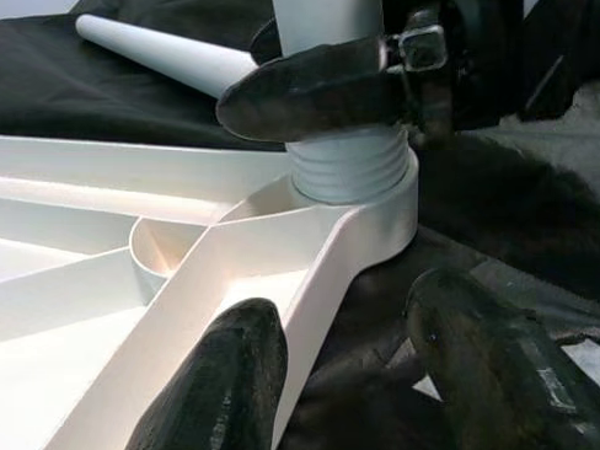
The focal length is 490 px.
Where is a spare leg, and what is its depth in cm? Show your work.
Location: (160, 53)
Opposite edges: (160, 73), (169, 34)
Span in pixels = sqrt((169 - 160)**2 + (73 - 34)**2) = 40 px
True span ~ 2.9 cm
Distance = focal length * true span / span in pixels = 490 * 2.9 / 40 = 35.5 cm
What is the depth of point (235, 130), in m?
0.174
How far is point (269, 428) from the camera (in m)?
0.085
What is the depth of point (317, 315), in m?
0.166
